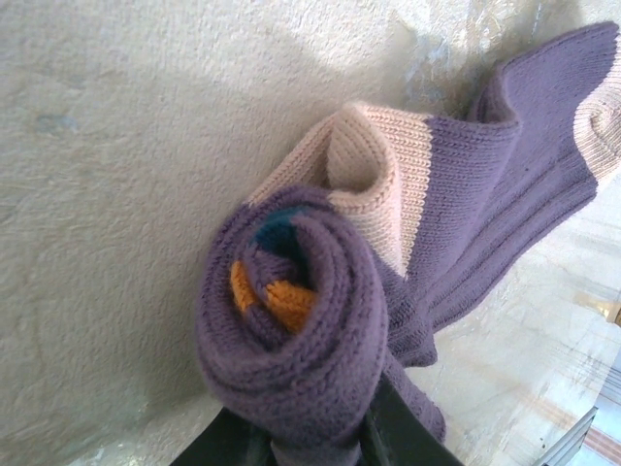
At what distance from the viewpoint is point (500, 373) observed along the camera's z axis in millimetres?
236

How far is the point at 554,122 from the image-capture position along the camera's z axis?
0.149m

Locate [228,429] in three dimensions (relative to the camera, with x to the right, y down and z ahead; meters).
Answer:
(-0.013, 0.033, 0.063)

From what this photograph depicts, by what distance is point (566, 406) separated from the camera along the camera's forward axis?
421 millimetres

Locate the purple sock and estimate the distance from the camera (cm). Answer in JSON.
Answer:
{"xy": [290, 325], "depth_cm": 7.2}

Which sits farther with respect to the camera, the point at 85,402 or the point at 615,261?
the point at 615,261

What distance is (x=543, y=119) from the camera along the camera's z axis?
14.4 cm

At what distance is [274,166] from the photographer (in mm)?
86

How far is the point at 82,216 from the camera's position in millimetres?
65

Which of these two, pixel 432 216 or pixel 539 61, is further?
pixel 539 61

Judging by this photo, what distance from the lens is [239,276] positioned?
76 millimetres

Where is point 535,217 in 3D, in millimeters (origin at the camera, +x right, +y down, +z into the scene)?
(98, -5, 160)

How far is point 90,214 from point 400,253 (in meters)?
0.072

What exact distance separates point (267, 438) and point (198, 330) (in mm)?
23

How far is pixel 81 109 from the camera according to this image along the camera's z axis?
0.197ft

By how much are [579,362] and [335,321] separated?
442 mm

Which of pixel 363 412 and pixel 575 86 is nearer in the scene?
pixel 363 412

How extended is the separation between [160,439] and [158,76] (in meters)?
0.082
